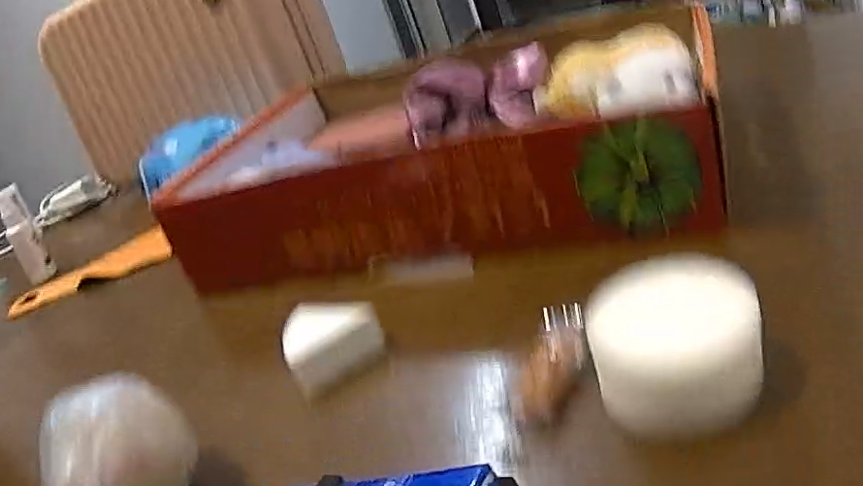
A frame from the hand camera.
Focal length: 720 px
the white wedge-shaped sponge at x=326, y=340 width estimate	0.044 m
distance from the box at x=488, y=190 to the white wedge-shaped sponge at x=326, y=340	0.103 m
